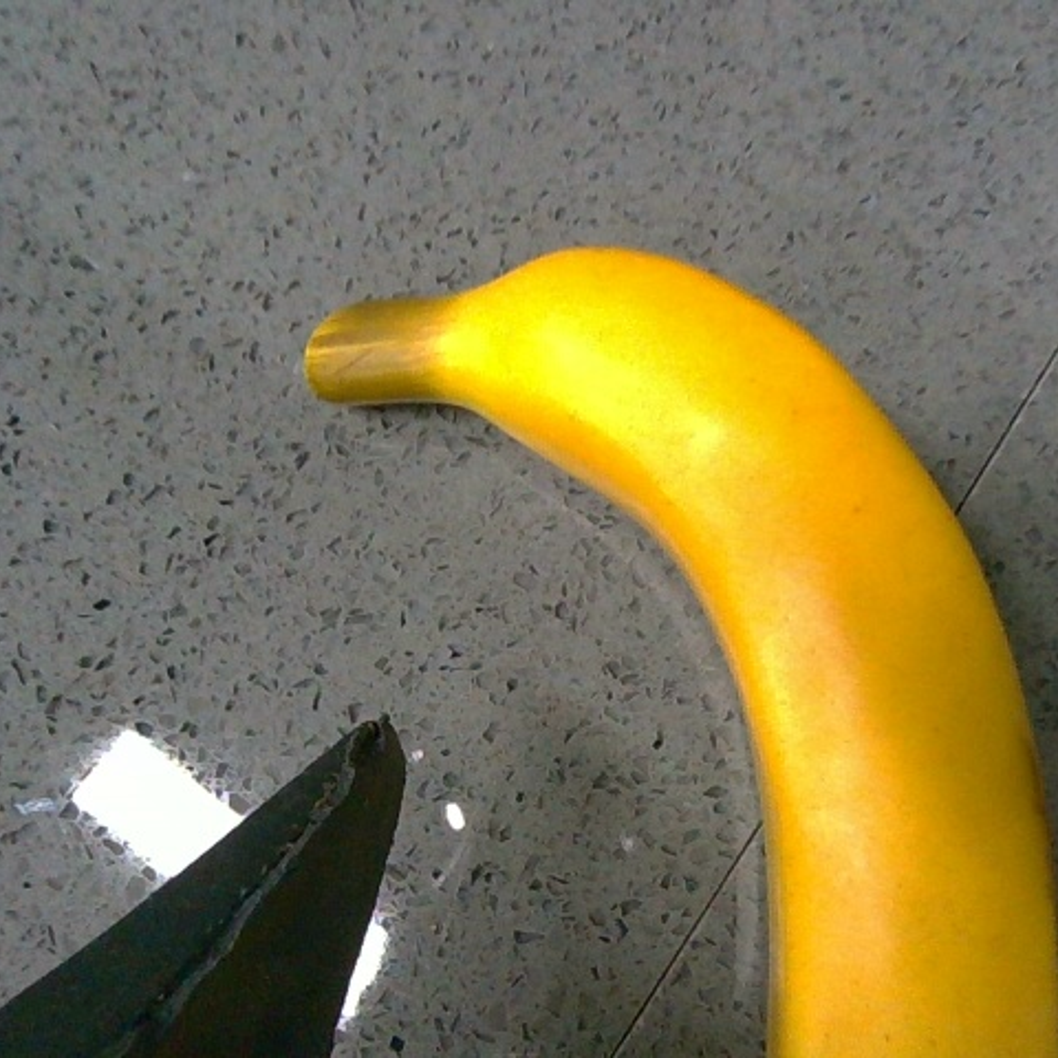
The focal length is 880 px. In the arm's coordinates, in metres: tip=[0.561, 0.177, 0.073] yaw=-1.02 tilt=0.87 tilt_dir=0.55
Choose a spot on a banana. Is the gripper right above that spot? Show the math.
Banana: pixel (834, 642)
Spot straight below the gripper: (709, 766)
Gap right in the image ≈ 0.012 m
Gap up in the image ≈ 0.010 m
Image right, in the arm's axes = (cos(yaw), sin(yaw)) = (cos(-1.02), sin(-1.02)) = (0.523, -0.852)
Image up, in the arm's axes = (-sin(yaw), cos(yaw)) = (0.852, 0.523)
Move = gap right * image right + gap up * image up = 0.012 * (0.523, -0.852) + 0.010 * (0.852, 0.523) = (0.015, -0.005) m
Goal = tip + move = (0.561, 0.177) + (0.015, -0.005) = (0.576, 0.172) m
Distance to move = sqrt(0.015^2 + (-0.005)^2) = 0.016 m
Lined up (within 0.02 m)? 0.016 < 0.02, so yes
